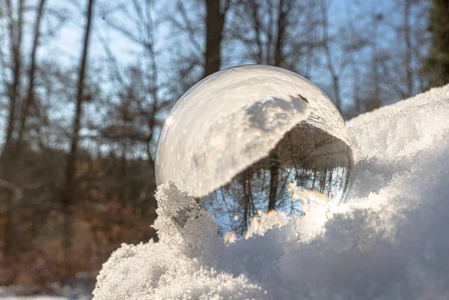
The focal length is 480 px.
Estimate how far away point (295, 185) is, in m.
0.189
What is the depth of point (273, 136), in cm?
19.3
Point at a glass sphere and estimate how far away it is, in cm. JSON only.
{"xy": [256, 146], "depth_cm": 19.3}
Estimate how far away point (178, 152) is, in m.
0.202
